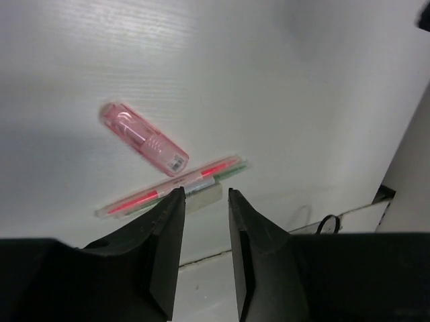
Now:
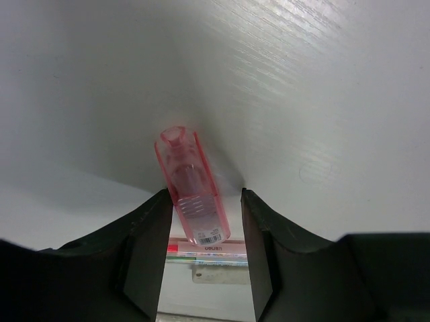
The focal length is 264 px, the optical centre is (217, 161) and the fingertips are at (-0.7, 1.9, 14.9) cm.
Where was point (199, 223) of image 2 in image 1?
[163, 156]
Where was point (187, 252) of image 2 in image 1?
[164, 190]
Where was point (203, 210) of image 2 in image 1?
[159, 146]
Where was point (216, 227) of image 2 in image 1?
[175, 154]
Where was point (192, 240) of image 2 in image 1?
[167, 171]
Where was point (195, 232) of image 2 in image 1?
[165, 164]
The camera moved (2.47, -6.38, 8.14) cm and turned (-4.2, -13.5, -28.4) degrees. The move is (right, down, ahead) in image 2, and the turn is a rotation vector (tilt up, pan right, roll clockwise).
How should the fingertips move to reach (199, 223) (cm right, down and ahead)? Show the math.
Match in image 1: (163, 156)
Lens distortion: small
Corrected for the turn = (163, 156) rotated by (4.2, 13.5, 28.4) degrees = (237, 128)
Parallax in y = 128 − 223 = -95 px
Pixels from centre = 128 − 161 = -33 px
Depth = (focal length × move down − pixels from centre × move ahead) / parallax = (264 × (-6.38) − (-33) × 8.14) / (-95) = (-1684.32 − (-268.62)) / (-95) = -1415.7 / (-95) = 14.9 cm
Right of the camera = (x − centre x) × depth / focal length = (199 − 217) × 14.9 / 264 = -1.0 cm
Down from the camera = (y − centre y) × depth / focal length = (223 − 161) × 14.9 / 264 = 3.5 cm
Offset = (right, down, depth) − fingertips = (-1.0, 3.5, 14.9) − (-0.7, 1.9, 14.9) = (-0.3, 1.6, 0.0) cm
Would the fingertips close on that exact spot? yes
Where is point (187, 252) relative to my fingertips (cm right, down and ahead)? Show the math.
Match in image 1: (164, 190)
Lens distortion: small
Corrected for the turn = (164, 190) rotated by (4.2, 13.5, 28.4) degrees = (222, 158)
Parallax in y = 158 − 252 = -94 px
Pixels from centre = 158 − 161 = -3 px
Depth = (focal length × move down − pixels from centre × move ahead) / parallax = (264 × (-6.38) − (-3) × 8.14) / (-94) = (-1684.32 − (-24.42)) / (-94) = -1659.9 / (-94) = 17.7 cm
Right of the camera = (x − centre x) × depth / focal length = (187 − 217) × 17.7 / 264 = -2.0 cm
Down from the camera = (y − centre y) × depth / focal length = (252 − 161) × 17.7 / 264 = 6.1 cm
Offset = (right, down, depth) − fingertips = (-2.0, 6.1, 17.7) − (-0.7, 1.9, 14.9) = (-1.3, 4.2, 2.8) cm
Would the fingertips close on that exact spot? no
